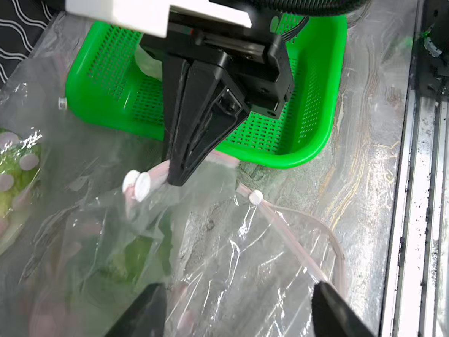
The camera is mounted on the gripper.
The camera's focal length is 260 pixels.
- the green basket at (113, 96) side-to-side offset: left: 211 millimetres
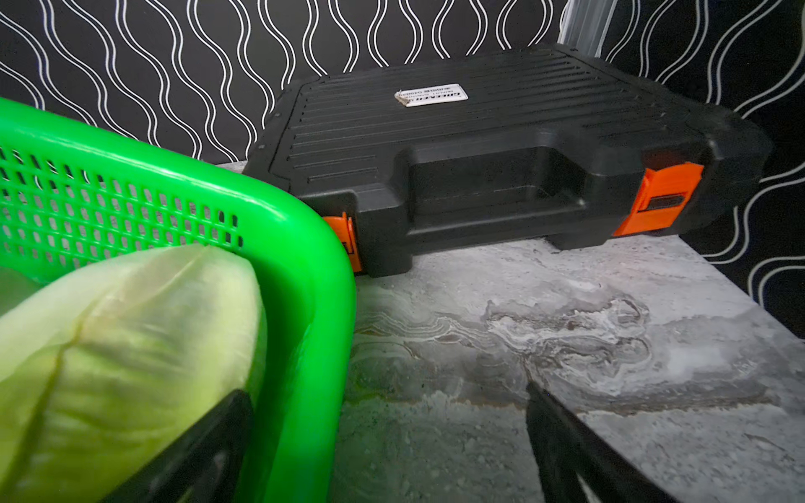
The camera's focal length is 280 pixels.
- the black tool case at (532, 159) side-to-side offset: right: 107 millimetres
